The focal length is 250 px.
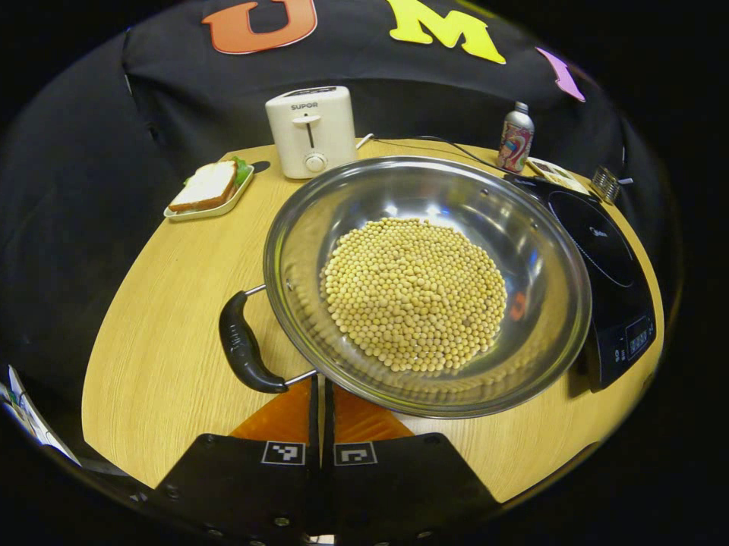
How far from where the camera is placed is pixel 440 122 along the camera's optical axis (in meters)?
0.512

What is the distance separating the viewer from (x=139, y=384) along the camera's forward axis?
12.9cm

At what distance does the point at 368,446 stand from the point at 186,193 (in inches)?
15.66

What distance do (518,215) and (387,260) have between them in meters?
0.147

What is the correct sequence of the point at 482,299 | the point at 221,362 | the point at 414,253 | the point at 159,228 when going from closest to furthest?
the point at 221,362 → the point at 482,299 → the point at 414,253 → the point at 159,228

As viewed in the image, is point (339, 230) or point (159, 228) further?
point (159, 228)

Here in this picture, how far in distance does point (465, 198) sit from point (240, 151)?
0.531 m

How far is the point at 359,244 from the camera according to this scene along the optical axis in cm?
22.4

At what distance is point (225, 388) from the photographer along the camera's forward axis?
14.6cm

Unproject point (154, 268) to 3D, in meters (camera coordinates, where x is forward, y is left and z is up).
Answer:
(0.224, 0.264, 0.007)

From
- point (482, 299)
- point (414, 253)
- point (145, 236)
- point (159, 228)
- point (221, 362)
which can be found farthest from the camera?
point (145, 236)

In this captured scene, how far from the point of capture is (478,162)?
415 mm

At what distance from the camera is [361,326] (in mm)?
173

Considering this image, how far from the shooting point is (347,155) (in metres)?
0.312

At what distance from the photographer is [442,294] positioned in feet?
0.635

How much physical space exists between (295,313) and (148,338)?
7.45 inches

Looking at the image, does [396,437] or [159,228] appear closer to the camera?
[396,437]

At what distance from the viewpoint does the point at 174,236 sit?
10.31 inches

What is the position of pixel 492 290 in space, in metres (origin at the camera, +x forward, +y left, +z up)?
(0.196, -0.115, -0.016)

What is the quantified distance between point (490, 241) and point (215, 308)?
0.281m

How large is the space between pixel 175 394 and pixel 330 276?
183mm

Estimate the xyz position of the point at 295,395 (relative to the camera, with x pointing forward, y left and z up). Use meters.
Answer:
(0.112, 0.035, -0.076)

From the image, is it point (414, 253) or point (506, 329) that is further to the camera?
point (414, 253)
